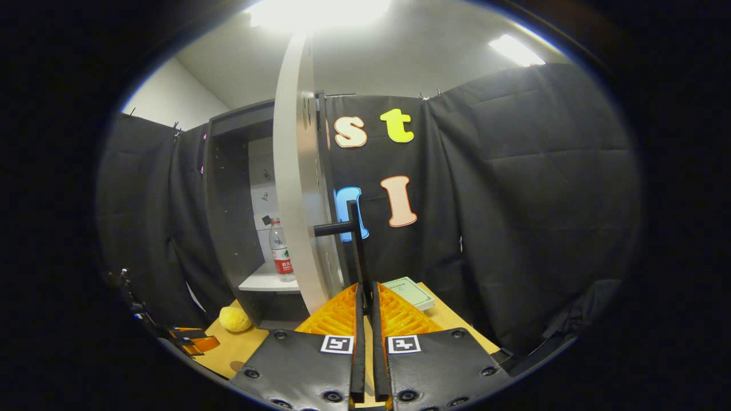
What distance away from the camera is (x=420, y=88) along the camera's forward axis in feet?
3.313

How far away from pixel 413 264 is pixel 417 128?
0.906 metres

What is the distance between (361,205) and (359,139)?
397 millimetres

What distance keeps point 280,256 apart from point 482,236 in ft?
2.940

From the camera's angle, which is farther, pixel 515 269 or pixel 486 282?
pixel 486 282

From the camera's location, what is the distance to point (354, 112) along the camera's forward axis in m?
0.912

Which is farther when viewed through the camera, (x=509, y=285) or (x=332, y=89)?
(x=332, y=89)

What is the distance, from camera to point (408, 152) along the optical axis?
959 millimetres

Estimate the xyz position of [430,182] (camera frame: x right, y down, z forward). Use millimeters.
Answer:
(350, -168, 951)

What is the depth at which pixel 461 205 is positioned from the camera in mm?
835

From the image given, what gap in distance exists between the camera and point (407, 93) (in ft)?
3.301

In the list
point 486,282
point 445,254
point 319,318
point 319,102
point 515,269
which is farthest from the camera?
point 445,254

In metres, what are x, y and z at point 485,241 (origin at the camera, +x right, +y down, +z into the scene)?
(0.559, 0.169, 0.715)

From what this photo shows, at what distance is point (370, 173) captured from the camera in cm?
90.8

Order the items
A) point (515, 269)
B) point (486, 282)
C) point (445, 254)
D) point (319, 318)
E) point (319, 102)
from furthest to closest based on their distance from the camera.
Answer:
point (445, 254) → point (486, 282) → point (515, 269) → point (319, 102) → point (319, 318)

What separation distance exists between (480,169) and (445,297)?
0.832 m

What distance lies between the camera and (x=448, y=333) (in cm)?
6.0

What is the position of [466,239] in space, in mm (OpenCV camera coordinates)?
(502, 169, 812)

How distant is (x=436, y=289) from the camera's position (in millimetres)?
935

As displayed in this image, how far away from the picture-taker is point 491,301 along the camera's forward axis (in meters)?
0.632

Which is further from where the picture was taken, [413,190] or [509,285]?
[413,190]

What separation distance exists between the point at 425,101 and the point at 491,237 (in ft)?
3.357

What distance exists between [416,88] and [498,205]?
3.504 feet
